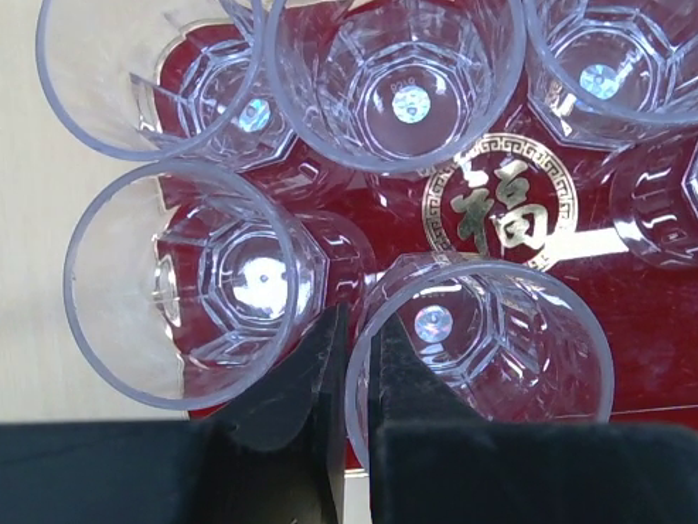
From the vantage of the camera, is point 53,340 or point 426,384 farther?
point 53,340

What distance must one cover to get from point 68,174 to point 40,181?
0.043ft

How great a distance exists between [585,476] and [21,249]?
0.25 metres

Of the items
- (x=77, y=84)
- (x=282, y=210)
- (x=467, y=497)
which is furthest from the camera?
(x=282, y=210)

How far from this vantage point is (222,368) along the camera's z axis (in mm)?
178

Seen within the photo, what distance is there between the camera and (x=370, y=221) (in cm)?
20.4

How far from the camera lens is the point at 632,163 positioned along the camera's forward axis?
7.31 inches

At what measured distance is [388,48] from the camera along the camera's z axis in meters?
0.19

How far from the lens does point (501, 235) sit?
0.20m

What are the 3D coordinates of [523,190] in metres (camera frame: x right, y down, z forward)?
(0.062, -0.025, 0.193)

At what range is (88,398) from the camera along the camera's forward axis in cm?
22.9

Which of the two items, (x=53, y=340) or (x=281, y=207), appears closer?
(x=281, y=207)

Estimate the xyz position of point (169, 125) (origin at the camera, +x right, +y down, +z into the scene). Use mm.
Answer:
(-65, -50, 205)

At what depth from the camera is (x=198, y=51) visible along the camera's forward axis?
0.662 feet

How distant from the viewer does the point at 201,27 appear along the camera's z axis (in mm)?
197

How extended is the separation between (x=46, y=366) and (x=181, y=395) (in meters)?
0.12

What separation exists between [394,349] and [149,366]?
86mm

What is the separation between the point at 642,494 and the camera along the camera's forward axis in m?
0.03

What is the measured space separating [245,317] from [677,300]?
15.2cm

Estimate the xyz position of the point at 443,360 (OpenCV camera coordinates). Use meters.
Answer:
(0.034, 0.035, 0.195)

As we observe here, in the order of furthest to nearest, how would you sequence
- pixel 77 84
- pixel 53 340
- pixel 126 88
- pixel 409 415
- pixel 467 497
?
1. pixel 53 340
2. pixel 126 88
3. pixel 77 84
4. pixel 409 415
5. pixel 467 497

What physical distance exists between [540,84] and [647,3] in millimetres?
45

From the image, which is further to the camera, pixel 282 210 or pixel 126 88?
pixel 282 210
